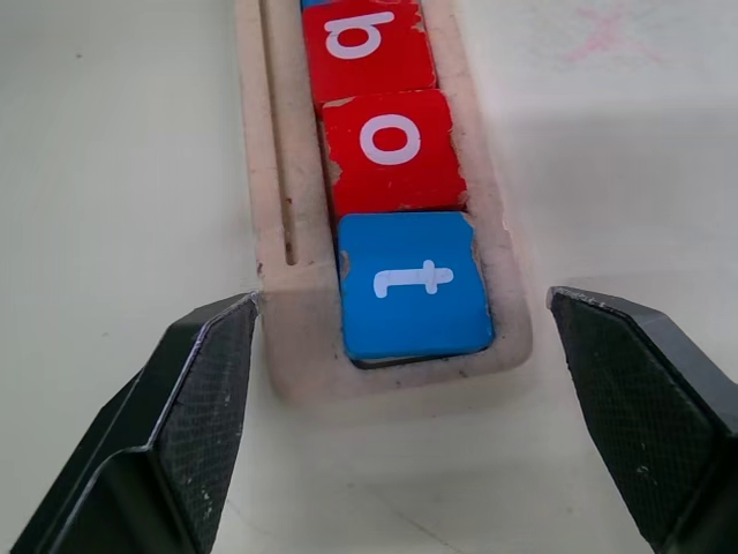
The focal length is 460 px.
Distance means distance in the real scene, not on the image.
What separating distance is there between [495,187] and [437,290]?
33mm

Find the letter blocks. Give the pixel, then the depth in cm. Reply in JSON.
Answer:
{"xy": [386, 151], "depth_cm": 10.7}

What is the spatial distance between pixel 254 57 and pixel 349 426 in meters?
0.10

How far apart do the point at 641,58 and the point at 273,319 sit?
0.12m

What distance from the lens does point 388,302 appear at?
0.10m

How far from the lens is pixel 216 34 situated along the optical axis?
0.437 feet

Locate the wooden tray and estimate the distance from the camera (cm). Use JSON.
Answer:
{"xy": [388, 382], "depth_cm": 10.1}

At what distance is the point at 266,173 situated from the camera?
0.12m

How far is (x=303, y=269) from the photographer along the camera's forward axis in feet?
0.36

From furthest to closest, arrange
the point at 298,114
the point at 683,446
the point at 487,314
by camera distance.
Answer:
1. the point at 298,114
2. the point at 487,314
3. the point at 683,446

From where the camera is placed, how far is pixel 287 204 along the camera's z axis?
0.11 m

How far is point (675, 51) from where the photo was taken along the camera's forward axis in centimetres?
12.3

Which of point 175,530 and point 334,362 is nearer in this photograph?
point 175,530

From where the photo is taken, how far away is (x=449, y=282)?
0.319ft

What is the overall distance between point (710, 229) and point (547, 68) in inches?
2.28

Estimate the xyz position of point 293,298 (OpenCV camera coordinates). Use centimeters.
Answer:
(-1.6, 0.5, 10.7)

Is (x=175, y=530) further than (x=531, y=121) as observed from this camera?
No

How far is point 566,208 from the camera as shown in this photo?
111 millimetres

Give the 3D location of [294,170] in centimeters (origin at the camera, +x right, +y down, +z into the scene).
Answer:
(-1.8, -2.7, 11.7)
